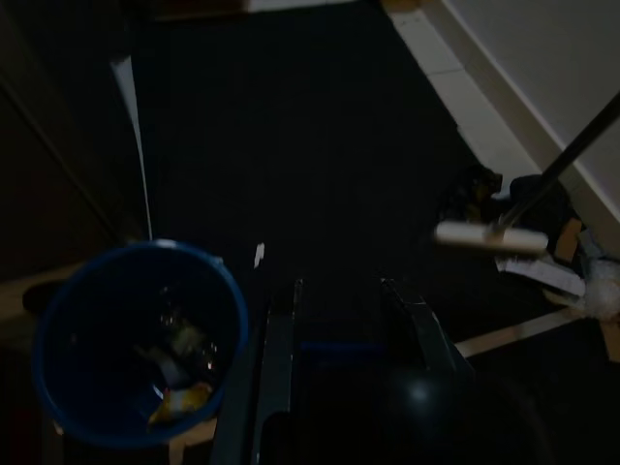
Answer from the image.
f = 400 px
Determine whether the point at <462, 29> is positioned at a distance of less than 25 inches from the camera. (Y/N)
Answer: N.
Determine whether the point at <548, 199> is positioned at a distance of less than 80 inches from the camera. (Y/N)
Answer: Y.
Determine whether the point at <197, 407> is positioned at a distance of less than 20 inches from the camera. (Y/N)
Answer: N.
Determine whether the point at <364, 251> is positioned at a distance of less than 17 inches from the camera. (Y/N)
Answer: N.
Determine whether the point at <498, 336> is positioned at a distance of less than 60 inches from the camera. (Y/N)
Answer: Y.
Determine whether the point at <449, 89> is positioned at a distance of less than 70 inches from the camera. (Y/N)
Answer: Y.
